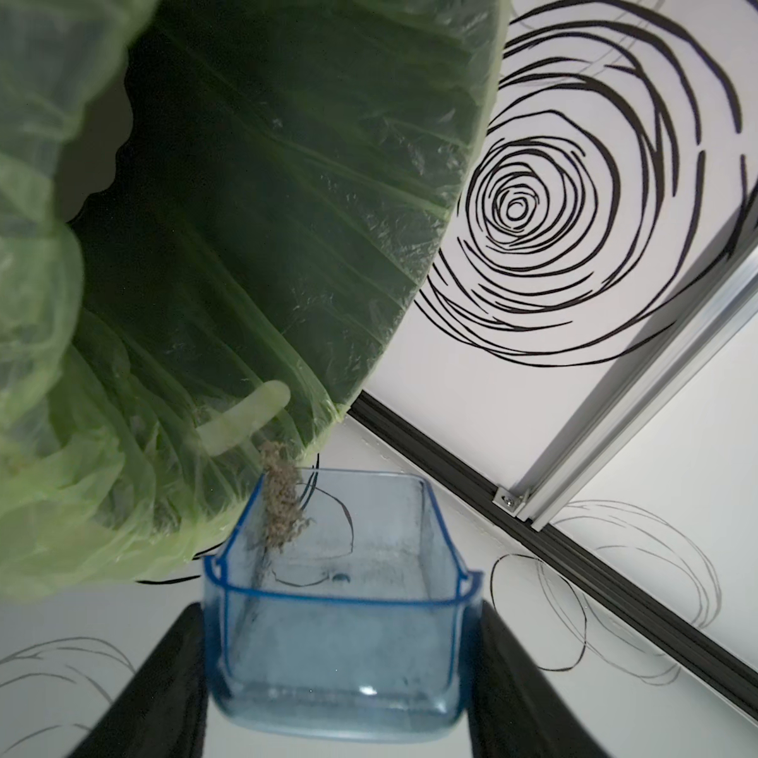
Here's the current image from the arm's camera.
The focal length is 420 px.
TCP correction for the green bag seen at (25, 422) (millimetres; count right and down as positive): -53, -50
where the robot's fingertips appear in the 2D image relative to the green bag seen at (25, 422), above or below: below
